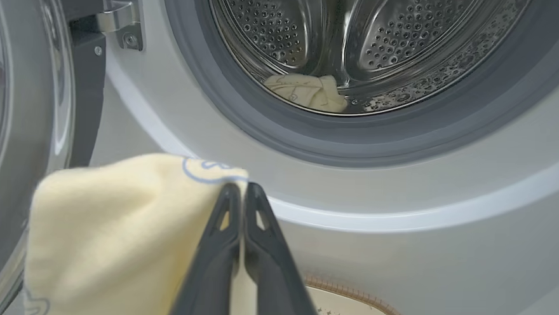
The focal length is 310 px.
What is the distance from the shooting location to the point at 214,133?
32.9 cm

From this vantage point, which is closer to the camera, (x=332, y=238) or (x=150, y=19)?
(x=150, y=19)

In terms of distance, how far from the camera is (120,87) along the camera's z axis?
288 mm

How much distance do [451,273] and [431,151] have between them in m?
0.171

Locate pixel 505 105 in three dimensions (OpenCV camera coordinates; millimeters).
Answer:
(184, -43, 271)

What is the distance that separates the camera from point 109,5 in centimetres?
23.6

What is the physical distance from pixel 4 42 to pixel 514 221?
0.431 metres

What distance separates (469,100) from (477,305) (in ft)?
0.934

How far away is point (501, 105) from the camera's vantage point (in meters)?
0.272

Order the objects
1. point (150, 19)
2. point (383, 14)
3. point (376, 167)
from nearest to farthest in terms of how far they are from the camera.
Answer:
point (150, 19) < point (376, 167) < point (383, 14)

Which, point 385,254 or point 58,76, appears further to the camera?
point 385,254

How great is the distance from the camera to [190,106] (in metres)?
0.312

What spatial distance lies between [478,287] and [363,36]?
42.1cm

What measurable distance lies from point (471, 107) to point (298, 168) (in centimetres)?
16.6

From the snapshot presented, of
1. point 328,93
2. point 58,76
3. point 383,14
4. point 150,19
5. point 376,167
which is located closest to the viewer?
point 58,76

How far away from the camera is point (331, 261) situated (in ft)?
1.333

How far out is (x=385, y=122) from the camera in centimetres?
33.3

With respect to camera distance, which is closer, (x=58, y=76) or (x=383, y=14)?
(x=58, y=76)

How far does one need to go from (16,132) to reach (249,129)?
202 mm

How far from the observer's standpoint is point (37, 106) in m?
0.142

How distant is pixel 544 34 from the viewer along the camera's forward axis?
0.246 m

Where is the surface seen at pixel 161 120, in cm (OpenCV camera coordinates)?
(-12.8, -4.0, 32.3)

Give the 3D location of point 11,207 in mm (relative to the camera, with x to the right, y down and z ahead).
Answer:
(-149, 29, 155)
